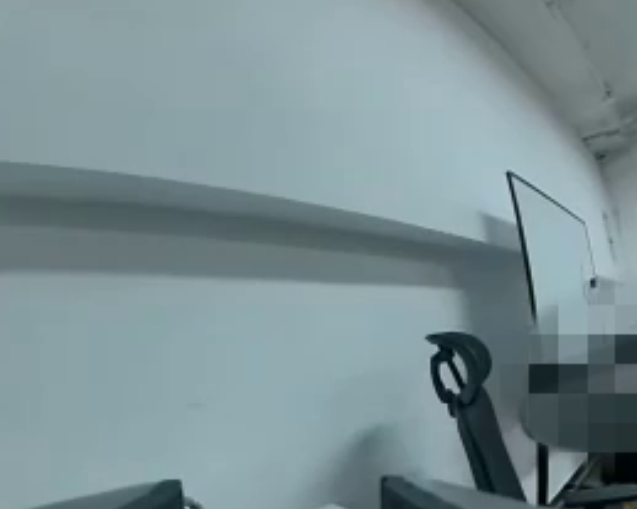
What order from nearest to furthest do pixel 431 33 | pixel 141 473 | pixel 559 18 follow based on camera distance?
pixel 141 473
pixel 431 33
pixel 559 18

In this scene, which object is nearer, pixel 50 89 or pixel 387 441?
pixel 50 89

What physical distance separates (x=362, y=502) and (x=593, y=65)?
3559 mm

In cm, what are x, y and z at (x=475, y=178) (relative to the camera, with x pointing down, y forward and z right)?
(-32.1, 149.0, 64.7)

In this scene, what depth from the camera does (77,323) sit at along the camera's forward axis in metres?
0.634

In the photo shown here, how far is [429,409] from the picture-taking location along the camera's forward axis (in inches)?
46.54

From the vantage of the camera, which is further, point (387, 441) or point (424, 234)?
point (424, 234)

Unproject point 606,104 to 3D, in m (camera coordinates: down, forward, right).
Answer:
(-1.496, 3.069, 2.766)

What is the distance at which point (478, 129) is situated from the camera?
1.662m

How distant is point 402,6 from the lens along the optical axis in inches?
62.35

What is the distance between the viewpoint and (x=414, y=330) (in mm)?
1235

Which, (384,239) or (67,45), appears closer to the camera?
(67,45)

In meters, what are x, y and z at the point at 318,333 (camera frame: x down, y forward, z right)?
(0.212, 0.985, 0.001)

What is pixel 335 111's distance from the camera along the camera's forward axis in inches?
40.25

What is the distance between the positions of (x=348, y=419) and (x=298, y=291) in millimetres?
386

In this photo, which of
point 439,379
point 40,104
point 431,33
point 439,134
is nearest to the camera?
point 40,104

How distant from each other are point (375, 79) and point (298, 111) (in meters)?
0.430

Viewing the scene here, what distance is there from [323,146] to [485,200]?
86.9 cm

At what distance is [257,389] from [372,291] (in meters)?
0.496

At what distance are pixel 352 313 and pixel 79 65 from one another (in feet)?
2.997

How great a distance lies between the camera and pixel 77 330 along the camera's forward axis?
2.067ft

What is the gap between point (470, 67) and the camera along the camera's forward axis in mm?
1881

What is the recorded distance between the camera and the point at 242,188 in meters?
0.758
